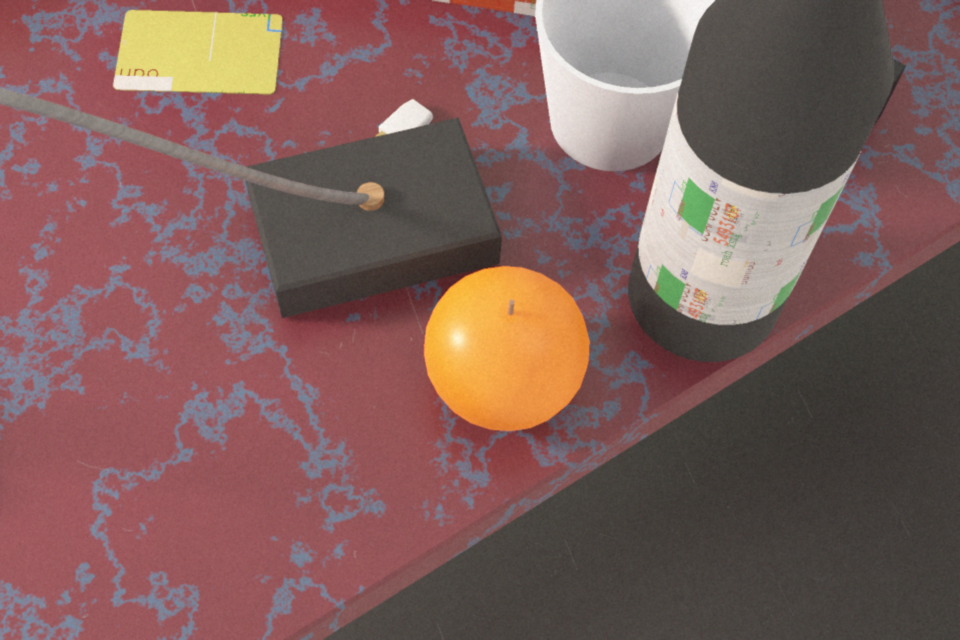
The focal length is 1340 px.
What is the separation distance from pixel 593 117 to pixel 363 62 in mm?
148

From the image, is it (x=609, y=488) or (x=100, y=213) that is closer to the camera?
(x=100, y=213)

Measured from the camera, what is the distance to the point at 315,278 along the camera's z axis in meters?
0.629

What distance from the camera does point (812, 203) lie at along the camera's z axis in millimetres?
527

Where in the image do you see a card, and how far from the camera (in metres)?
[199, 52], 0.724 metres

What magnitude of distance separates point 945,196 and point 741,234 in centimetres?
20.7

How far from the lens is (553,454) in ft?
2.046

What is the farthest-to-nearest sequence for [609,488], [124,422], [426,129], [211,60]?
1. [609,488]
2. [211,60]
3. [426,129]
4. [124,422]

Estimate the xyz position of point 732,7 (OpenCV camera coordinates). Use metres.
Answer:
(0.091, -0.112, 0.480)

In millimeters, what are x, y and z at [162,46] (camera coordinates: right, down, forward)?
(-172, -149, 725)

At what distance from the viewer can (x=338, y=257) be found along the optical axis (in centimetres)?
63.4

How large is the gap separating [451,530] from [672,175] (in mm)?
188

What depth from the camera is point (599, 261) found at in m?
0.673

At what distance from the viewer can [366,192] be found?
64.5 cm

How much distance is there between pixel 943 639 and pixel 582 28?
109.8 centimetres

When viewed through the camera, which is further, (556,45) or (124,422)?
(556,45)

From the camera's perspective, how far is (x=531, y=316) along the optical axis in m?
0.580

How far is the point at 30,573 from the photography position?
1.935ft
